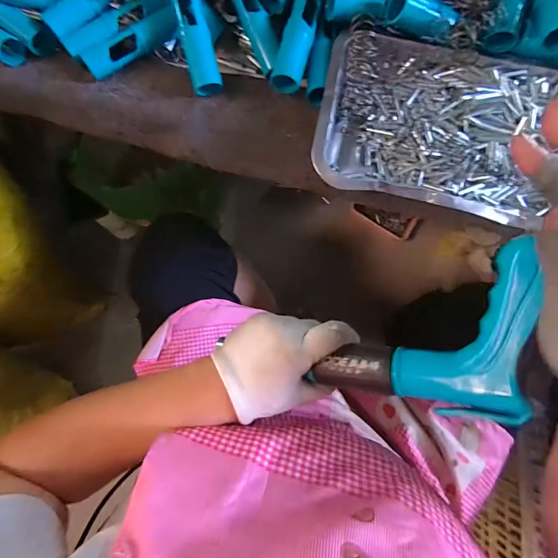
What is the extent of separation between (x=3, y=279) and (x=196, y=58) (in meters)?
0.550

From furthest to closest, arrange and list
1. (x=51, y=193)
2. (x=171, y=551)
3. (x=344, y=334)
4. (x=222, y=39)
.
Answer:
(x=51, y=193), (x=222, y=39), (x=344, y=334), (x=171, y=551)

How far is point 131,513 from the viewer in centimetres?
20.7

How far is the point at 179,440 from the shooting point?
0.250 meters

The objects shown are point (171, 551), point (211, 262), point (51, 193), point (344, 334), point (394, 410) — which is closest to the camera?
point (171, 551)

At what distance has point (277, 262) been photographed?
3.423 feet

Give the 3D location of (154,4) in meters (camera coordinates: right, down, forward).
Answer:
(-0.142, -0.313, 0.353)

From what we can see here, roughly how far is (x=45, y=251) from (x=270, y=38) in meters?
0.626

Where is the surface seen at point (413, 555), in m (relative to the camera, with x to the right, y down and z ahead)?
(0.073, 0.151, 0.203)

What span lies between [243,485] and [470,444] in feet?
1.109

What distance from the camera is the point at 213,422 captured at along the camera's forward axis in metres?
0.272

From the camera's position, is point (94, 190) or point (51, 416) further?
point (94, 190)

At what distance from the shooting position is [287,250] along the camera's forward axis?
105.6 centimetres

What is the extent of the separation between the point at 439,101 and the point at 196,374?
354 millimetres

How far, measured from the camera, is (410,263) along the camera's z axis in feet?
3.081

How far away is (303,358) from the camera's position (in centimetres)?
25.8

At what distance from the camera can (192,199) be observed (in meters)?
0.755

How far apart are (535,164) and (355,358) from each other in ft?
0.526

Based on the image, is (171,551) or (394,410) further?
(394,410)

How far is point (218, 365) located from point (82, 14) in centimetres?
40.2

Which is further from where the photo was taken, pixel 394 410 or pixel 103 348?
pixel 103 348

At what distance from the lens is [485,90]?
329 millimetres

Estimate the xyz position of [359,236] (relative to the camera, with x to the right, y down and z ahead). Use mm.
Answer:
(242, -134, 1029)
